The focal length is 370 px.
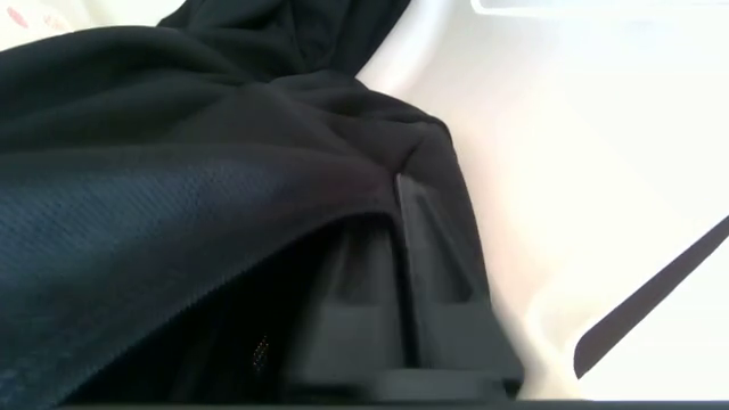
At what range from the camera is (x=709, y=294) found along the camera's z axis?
370 millimetres

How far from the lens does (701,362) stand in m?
0.35

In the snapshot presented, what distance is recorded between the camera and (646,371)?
0.38 meters

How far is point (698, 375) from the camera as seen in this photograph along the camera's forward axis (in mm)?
345

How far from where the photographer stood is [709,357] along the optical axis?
1.134 ft

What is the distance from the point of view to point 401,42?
1.144ft

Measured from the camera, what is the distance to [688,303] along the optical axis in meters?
0.38
